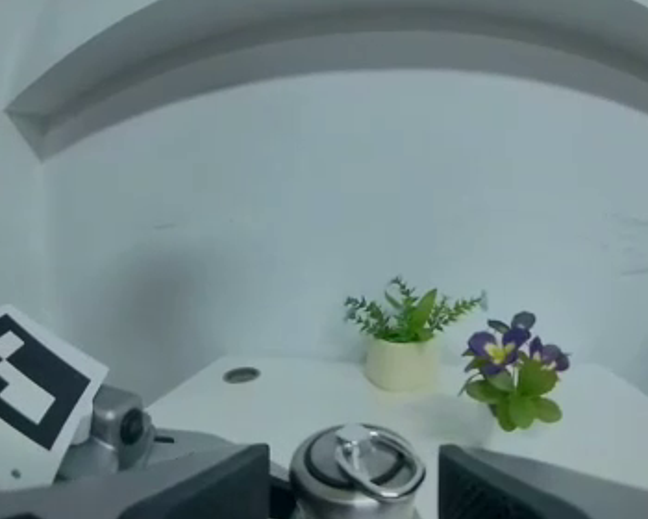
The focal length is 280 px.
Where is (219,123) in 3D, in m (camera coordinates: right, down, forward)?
(-0.221, -0.292, 0.566)

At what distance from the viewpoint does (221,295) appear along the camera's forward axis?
22.87 inches

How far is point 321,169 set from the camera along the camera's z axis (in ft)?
1.742

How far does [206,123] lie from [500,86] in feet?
1.977

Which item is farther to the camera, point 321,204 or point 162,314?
point 162,314

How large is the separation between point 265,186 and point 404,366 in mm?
421

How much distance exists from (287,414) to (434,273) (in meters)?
0.355

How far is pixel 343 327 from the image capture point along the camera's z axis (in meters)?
0.535

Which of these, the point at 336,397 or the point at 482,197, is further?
the point at 482,197

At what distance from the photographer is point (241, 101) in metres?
0.556

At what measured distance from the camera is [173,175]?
59.2 centimetres

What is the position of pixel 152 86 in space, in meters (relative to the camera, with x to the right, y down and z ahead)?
(-0.418, -0.435, 0.598)

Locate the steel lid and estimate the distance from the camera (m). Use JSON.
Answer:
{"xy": [352, 486], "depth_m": 0.076}

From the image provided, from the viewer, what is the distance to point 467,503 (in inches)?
2.35

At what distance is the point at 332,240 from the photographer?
0.533 meters

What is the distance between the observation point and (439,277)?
1.631 ft

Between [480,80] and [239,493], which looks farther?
[480,80]

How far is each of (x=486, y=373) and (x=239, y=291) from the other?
1.593ft
